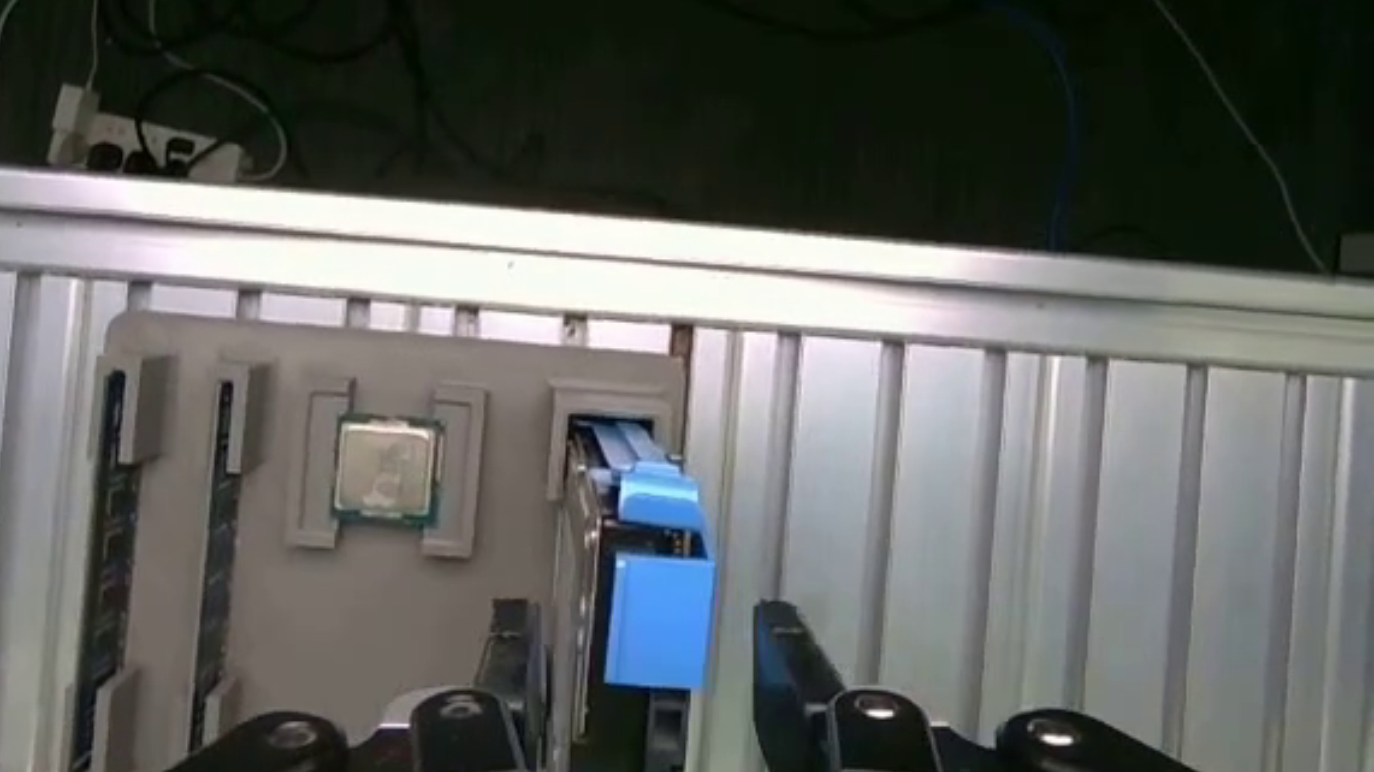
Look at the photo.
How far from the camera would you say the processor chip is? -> 32.7 centimetres
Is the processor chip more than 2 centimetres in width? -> yes
